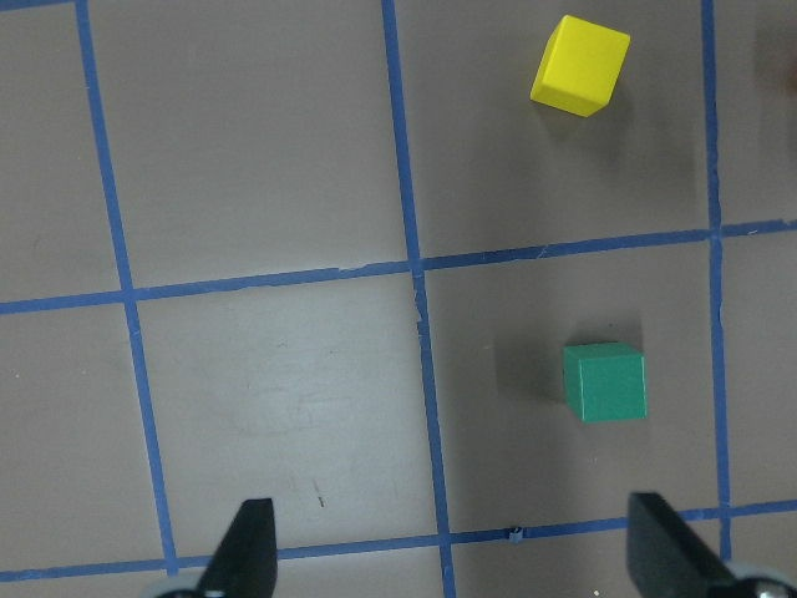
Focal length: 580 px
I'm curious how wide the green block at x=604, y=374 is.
approx. 5.8 cm
